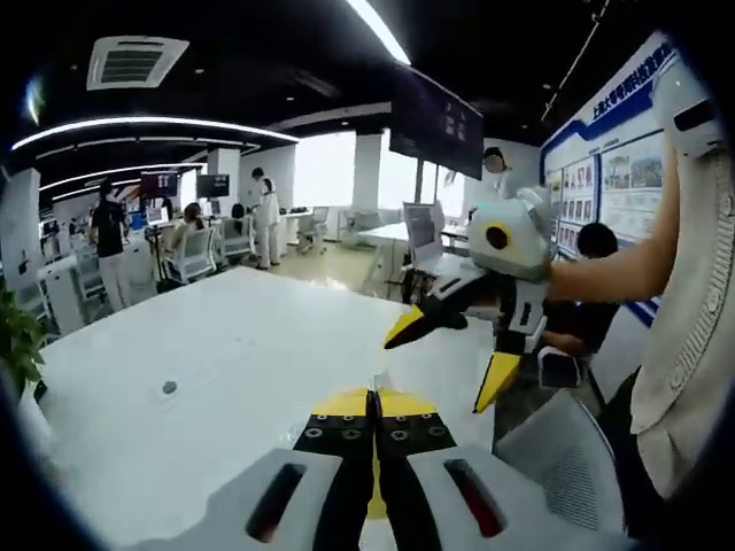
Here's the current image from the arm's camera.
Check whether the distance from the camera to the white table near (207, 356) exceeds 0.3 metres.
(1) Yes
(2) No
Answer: 1
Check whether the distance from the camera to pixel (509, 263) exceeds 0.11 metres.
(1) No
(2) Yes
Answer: 2
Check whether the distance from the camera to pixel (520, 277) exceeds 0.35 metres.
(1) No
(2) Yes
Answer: 1
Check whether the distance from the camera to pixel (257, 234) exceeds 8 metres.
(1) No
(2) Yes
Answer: 1
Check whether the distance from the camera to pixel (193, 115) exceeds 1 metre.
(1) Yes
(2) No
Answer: 1
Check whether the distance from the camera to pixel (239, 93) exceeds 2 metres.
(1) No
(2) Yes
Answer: 2
